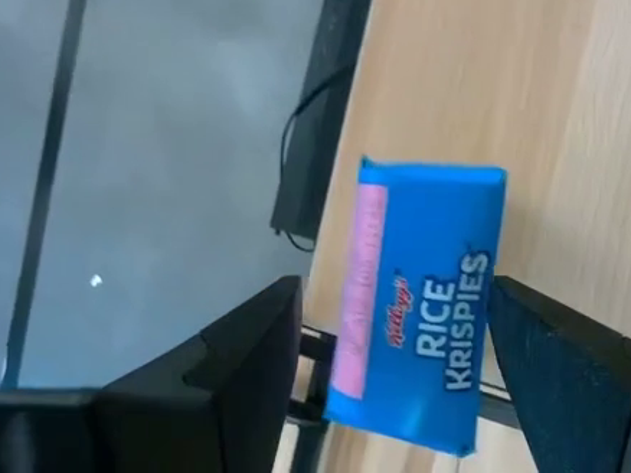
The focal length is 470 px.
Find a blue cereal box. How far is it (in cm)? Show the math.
Position in the image: (428, 215)
Endpoints: (399, 437), (433, 165)
Apparent span = sqrt((433 - 399)^2 + (437 - 165)^2) = 274 px
Actual span ≈ 6.7 cm
Distance = focal length * actual span / apparent span = 470 * 6.7 / 274 = 11.5 cm
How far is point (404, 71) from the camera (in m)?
0.239
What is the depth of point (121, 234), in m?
1.506
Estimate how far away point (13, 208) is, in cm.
162.8
